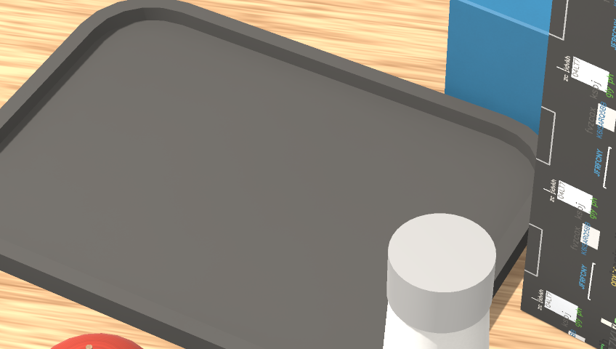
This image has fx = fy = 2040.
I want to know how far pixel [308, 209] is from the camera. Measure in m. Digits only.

0.897

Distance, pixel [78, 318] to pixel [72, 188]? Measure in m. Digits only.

0.074

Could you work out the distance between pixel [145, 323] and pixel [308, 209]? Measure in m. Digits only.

0.096

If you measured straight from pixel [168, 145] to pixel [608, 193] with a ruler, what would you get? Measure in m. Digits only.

0.230

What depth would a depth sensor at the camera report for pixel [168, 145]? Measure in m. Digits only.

0.926

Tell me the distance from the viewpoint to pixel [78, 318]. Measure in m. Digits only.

0.856

